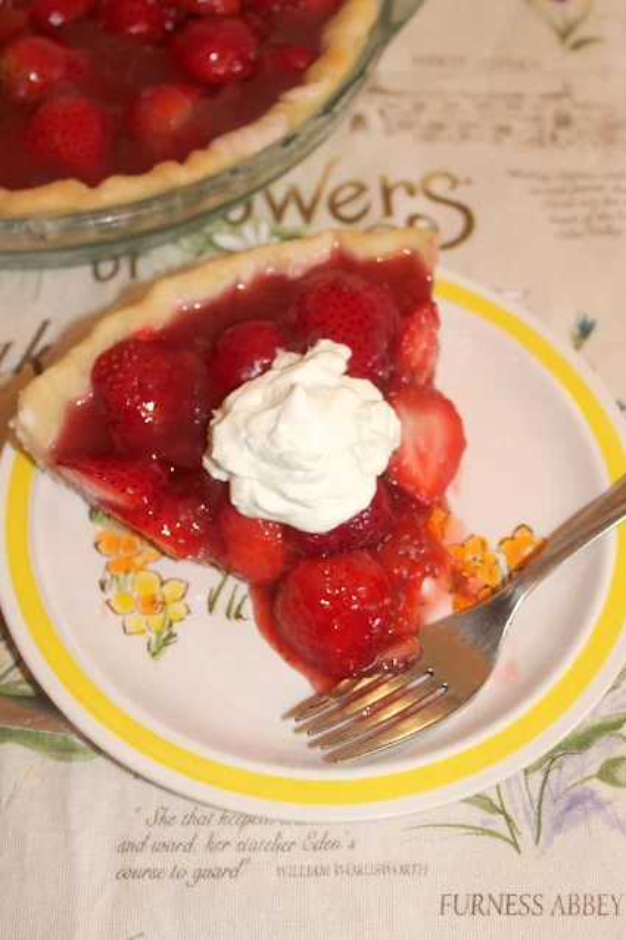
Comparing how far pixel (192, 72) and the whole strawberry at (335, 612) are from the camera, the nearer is the whole strawberry at (335, 612).
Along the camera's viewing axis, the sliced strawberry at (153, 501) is 38.7 cm out.
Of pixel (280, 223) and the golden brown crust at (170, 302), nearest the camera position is the golden brown crust at (170, 302).
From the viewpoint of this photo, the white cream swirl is 36.3 cm away.
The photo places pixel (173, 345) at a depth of 40.6 cm.
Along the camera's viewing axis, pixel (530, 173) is 49.4 cm out.
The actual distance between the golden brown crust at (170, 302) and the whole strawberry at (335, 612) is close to 10.3 cm.
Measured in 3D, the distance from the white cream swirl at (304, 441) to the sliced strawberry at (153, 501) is 4.9 cm.
